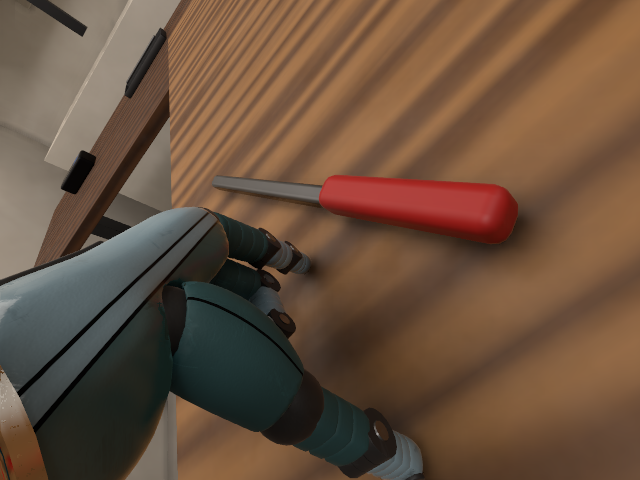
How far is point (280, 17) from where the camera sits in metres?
0.365

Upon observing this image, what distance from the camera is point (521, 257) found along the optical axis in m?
0.116

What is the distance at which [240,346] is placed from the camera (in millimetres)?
77

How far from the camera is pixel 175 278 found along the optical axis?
0.271ft

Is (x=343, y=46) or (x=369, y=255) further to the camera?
(x=343, y=46)

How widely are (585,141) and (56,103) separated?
10.789 feet

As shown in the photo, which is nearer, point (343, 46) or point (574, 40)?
point (574, 40)

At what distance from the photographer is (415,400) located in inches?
4.84

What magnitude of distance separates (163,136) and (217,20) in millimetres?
1851

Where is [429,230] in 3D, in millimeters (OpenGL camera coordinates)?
(41, 4, -132)

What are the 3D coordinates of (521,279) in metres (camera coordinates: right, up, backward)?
(0.065, -0.013, -0.114)

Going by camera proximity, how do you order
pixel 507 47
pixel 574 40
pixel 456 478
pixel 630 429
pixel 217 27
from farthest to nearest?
pixel 217 27
pixel 507 47
pixel 574 40
pixel 456 478
pixel 630 429

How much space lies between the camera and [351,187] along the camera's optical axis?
0.515ft

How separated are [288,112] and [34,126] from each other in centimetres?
321.1

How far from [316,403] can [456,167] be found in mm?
108

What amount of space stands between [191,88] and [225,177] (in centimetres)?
31.2

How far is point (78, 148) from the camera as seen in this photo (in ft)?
6.891

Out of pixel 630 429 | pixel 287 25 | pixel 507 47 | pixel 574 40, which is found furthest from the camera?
pixel 287 25

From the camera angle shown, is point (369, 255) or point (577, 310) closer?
point (577, 310)

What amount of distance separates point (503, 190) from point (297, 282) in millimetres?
112

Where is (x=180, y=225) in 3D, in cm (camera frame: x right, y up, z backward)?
(-3.9, 0.4, -9.8)

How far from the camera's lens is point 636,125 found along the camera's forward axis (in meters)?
0.107

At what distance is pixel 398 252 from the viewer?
0.151 meters
